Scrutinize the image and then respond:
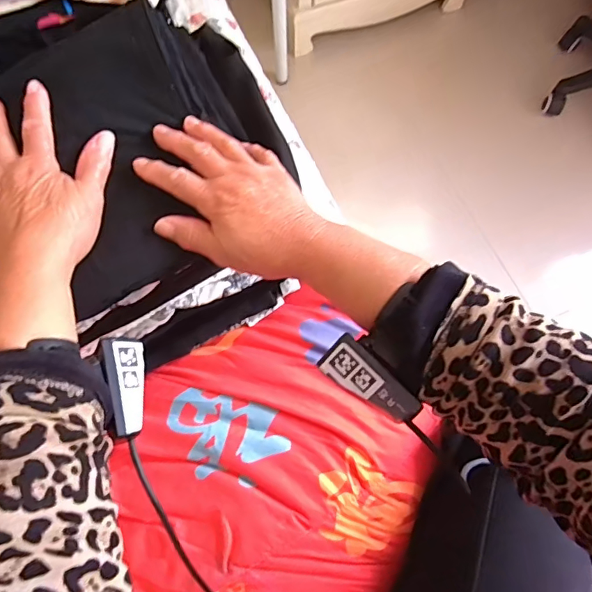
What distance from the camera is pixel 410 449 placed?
0.50m

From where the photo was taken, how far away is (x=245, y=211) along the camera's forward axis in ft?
1.10

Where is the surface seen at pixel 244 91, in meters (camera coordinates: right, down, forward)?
(-0.045, -0.178, 0.415)

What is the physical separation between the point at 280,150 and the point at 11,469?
1.007 feet

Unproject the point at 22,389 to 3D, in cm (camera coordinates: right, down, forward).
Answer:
(-14.6, 5.0, 25.3)

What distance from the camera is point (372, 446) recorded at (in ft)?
1.61

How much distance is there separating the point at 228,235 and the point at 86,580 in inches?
8.42

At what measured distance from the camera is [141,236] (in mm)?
359

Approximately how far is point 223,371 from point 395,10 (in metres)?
1.21

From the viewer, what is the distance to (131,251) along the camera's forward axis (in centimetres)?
35.8

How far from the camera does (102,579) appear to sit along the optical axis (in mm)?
234

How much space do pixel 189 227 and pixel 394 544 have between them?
1.212 ft

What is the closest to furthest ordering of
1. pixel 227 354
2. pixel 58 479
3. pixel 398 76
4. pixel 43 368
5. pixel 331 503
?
pixel 58 479
pixel 43 368
pixel 331 503
pixel 227 354
pixel 398 76

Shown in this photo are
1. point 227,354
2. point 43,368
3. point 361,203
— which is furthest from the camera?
point 361,203

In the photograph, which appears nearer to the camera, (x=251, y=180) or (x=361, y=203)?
(x=251, y=180)

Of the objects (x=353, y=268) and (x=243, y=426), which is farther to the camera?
(x=243, y=426)

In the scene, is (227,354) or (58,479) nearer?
(58,479)

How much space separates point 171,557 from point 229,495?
8.0 centimetres

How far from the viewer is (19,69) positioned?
38.8 centimetres

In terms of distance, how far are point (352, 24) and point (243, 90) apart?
103.9 centimetres

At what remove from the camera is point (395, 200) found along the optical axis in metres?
1.13

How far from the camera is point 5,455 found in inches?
9.22

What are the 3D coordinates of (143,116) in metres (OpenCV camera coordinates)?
(-0.122, -0.143, 0.380)
